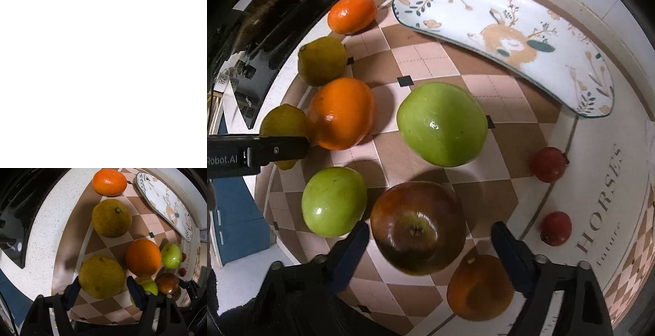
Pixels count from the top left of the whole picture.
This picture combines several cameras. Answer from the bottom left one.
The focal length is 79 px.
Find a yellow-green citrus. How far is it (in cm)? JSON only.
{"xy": [101, 277], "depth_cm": 8.2}
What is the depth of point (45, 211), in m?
0.09
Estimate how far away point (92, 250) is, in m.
0.11
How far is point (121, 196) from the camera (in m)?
0.10
